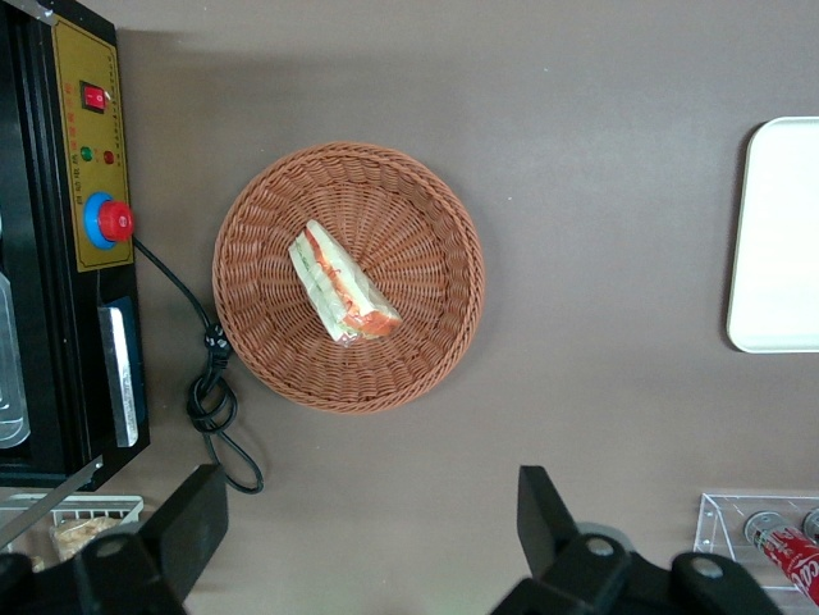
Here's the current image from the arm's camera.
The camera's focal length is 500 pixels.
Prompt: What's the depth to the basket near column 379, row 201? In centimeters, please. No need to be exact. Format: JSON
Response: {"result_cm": 55}

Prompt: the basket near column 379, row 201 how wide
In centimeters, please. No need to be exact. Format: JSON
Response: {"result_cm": 29}

